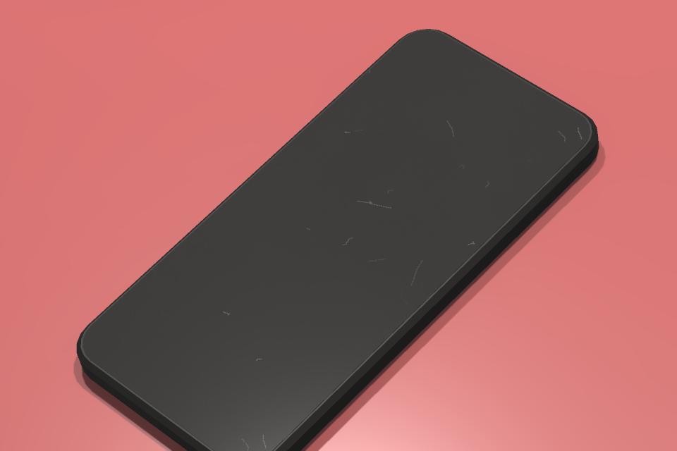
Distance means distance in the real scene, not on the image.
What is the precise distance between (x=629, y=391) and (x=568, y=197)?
0.065 metres

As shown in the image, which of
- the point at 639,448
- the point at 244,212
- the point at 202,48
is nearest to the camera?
the point at 639,448

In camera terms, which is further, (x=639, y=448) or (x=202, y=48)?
(x=202, y=48)

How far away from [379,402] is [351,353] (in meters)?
0.014

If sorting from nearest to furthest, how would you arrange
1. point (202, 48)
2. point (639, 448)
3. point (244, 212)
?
point (639, 448) → point (244, 212) → point (202, 48)

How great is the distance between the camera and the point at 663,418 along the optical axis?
2.087 feet

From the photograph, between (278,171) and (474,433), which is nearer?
(474,433)

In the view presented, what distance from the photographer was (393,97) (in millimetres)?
702

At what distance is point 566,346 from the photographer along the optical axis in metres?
0.654

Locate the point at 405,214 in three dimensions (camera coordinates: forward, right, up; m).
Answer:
(0.677, 0.018, 0.003)

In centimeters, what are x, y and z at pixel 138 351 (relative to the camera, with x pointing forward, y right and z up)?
(66.1, -5.2, -3.3)

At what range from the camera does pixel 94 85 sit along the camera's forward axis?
73.2 cm

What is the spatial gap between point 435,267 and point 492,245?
0.017m

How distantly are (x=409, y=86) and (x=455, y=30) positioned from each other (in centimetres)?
3.1

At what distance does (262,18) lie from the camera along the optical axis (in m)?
0.739

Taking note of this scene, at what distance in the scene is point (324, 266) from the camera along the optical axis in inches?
26.36

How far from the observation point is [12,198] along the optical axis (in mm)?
710

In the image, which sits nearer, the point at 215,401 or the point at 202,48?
the point at 215,401

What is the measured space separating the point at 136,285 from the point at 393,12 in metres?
0.120

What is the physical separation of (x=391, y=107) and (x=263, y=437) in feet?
0.364

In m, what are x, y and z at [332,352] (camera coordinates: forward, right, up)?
(0.652, -0.002, -0.033)

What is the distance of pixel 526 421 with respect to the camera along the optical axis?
0.641 meters

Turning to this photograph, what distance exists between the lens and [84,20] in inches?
29.46
